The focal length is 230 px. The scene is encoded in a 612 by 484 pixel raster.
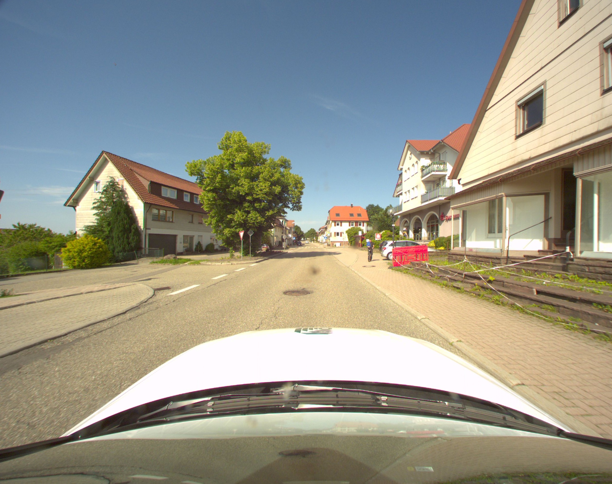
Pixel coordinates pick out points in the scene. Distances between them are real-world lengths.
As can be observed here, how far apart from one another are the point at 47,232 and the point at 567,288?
180 feet

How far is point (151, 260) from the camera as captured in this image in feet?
74.0

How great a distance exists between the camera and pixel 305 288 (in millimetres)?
7805

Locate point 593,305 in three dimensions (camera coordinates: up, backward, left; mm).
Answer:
(-1073, -3865, -4788)

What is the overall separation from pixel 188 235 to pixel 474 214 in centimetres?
2986

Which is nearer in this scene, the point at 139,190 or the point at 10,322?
the point at 10,322

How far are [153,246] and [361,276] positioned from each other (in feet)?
79.6

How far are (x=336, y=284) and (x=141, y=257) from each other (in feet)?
77.1

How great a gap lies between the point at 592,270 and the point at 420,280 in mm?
4119

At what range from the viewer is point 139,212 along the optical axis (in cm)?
2349

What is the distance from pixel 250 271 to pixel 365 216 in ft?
185

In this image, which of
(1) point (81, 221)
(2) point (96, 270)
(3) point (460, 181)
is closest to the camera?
(3) point (460, 181)

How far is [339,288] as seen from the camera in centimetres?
768

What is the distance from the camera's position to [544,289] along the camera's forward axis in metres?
4.74

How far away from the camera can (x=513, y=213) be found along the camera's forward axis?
8.45 meters

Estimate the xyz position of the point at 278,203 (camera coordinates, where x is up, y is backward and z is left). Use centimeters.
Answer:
(334, -2080, 286)

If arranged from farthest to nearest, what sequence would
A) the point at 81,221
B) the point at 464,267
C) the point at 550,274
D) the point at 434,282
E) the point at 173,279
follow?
the point at 81,221
the point at 173,279
the point at 464,267
the point at 434,282
the point at 550,274

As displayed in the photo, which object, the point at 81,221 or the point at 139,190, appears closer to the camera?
the point at 139,190

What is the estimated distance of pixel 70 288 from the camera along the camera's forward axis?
9.40 metres

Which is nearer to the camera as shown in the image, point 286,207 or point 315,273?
point 315,273

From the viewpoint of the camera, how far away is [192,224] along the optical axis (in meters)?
30.0

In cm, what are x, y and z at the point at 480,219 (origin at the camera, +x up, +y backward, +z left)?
(91, -1021, -757)

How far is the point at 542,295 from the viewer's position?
4.76m
